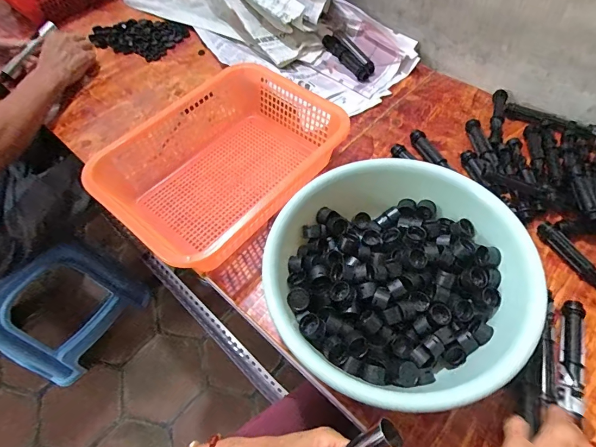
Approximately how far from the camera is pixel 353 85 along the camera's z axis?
0.737m

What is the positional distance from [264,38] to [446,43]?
1.202 feet

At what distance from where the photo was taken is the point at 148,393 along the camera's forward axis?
3.648ft

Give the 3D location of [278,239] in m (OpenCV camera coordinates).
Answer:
(-0.022, 0.019, 0.459)

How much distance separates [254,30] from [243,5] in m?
0.072

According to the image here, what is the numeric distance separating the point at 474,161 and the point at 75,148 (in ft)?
2.336

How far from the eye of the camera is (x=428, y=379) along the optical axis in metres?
0.414

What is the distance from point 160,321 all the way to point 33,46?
0.809 meters

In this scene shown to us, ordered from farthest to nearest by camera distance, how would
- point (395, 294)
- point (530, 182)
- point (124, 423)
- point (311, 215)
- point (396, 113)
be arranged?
point (124, 423), point (396, 113), point (530, 182), point (311, 215), point (395, 294)

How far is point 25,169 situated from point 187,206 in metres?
0.448

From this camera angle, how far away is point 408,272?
1.515 ft

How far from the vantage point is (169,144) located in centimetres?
64.8

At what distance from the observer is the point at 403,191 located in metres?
0.528

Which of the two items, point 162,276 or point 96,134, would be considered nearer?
point 96,134

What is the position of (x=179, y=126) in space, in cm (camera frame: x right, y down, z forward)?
(-20.1, -16.5, 65.1)

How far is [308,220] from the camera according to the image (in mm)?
501

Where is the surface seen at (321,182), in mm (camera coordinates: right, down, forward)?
(31, -54, 493)

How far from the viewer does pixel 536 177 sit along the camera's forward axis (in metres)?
0.572

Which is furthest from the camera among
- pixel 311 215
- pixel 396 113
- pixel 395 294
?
pixel 396 113

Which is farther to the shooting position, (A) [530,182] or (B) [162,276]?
(B) [162,276]

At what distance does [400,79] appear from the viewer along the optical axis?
74.7 cm

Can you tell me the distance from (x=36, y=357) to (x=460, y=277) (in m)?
1.129

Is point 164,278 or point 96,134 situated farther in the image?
point 164,278
